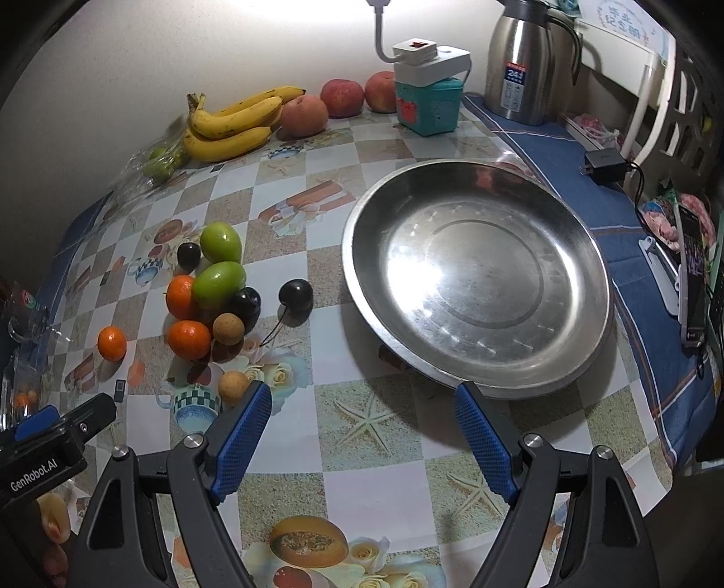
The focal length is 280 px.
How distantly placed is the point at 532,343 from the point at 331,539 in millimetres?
204

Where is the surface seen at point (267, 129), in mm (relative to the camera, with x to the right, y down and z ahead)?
(-145, -282, 347)

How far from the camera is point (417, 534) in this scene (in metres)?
0.13

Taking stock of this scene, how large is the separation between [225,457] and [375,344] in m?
0.15

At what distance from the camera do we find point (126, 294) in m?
0.26

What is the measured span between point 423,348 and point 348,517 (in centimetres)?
12.9

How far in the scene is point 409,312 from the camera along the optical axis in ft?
0.69

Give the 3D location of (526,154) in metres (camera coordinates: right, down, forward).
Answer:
(0.243, -0.231, 0.305)

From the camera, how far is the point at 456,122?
32.4 centimetres

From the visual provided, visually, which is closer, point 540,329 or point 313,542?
point 313,542

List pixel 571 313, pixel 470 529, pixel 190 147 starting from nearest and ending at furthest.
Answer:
pixel 470 529 → pixel 571 313 → pixel 190 147

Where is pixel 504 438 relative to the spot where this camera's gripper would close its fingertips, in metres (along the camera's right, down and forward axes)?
(0.044, 0.003, -0.058)

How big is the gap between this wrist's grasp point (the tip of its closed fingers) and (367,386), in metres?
0.06

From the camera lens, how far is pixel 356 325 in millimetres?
211

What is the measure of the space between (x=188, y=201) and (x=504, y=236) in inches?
15.91

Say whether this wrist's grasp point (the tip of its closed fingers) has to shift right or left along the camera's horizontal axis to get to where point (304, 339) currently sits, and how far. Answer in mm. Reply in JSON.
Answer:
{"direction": "left", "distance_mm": 44}

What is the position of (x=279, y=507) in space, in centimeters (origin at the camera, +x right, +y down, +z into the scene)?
(-5.5, 13.5, 15.0)

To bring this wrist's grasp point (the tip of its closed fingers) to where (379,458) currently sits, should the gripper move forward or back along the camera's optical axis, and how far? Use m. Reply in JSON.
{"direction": "forward", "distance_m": 0.035}

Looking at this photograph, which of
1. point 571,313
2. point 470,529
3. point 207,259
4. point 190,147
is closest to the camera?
point 470,529

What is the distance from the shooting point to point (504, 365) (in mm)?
182

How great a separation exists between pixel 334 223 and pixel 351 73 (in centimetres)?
36.6

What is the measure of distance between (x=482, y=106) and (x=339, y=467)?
60.6cm

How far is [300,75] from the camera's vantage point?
363 millimetres

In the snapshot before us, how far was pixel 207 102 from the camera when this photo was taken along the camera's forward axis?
366 millimetres

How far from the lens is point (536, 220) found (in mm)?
235

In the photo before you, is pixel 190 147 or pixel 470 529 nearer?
pixel 470 529

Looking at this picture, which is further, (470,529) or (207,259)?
(207,259)
